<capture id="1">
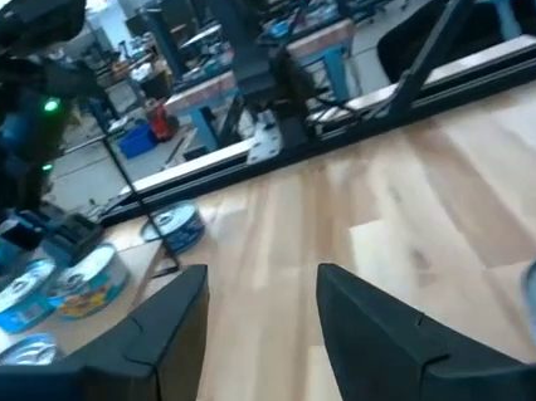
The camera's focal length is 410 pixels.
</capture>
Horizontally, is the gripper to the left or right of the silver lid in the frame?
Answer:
right
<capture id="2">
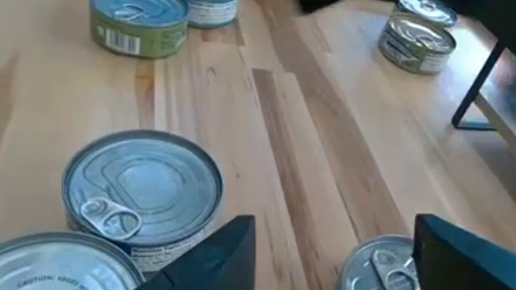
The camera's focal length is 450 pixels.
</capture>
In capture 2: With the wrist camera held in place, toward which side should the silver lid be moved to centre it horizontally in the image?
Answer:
right
